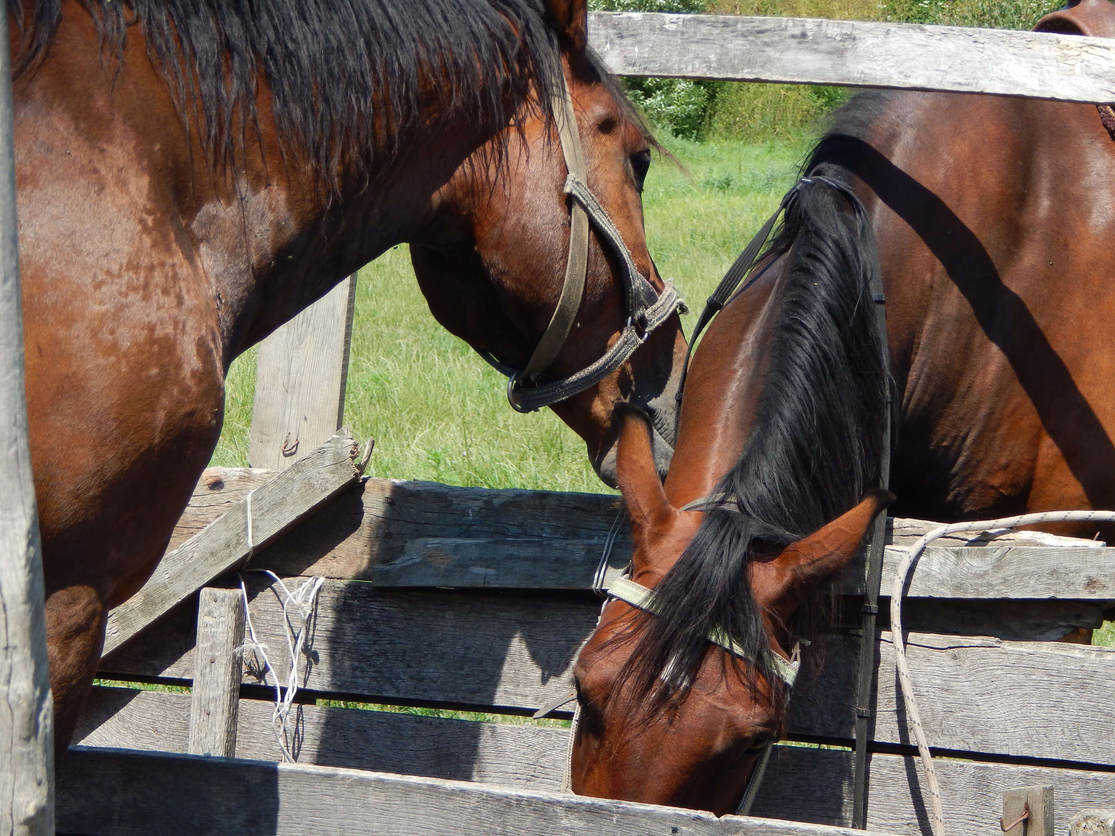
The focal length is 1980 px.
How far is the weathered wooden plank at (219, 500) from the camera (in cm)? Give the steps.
Edge pixels: (167, 553), (279, 471)
Real span ≈ 39.3 cm
Span in the image = √((279 - 167)² + (553 - 471)²) = 139 px
Distance from the camera = focal length · real span / span in the image = 1980 · 39.3 / 139 = 559.8 cm
